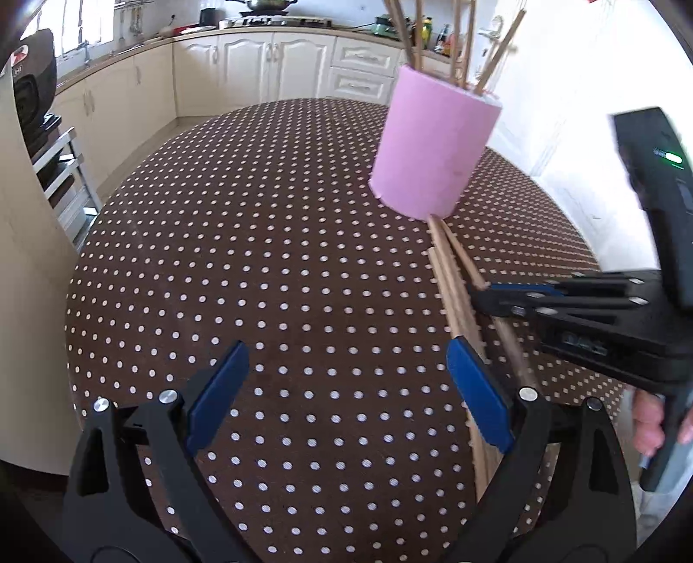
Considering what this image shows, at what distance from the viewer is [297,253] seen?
17.0 centimetres

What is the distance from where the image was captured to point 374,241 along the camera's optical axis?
0.622 ft

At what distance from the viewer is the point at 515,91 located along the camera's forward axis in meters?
0.440

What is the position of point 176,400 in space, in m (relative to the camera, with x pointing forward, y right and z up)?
(0.060, -0.051, -0.039)

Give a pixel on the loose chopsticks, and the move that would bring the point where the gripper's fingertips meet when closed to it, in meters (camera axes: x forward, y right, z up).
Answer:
(455, 298), offset (0.033, 0.069, 0.016)

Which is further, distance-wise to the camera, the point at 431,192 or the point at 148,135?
the point at 148,135

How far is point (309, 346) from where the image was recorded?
0.445 feet

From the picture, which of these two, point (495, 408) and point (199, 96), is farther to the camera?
point (199, 96)

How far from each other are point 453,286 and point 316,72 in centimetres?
160.9

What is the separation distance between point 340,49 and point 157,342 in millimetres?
1631

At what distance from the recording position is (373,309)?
156 millimetres

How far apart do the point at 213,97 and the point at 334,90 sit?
81.3 centimetres

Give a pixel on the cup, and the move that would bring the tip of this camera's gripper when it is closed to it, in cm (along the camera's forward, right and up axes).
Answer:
(433, 147), offset (3.3, 5.8, 11.9)

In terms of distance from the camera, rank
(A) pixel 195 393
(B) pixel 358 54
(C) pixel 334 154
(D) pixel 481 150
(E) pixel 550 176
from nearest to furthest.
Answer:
1. (A) pixel 195 393
2. (D) pixel 481 150
3. (C) pixel 334 154
4. (E) pixel 550 176
5. (B) pixel 358 54

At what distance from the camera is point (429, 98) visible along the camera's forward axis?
141 mm

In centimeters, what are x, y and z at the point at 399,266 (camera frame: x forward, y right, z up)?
(17.9, 3.4, 0.2)

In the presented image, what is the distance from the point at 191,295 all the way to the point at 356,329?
0.100 metres

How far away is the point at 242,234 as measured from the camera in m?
0.172

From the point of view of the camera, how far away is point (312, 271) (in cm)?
16.4
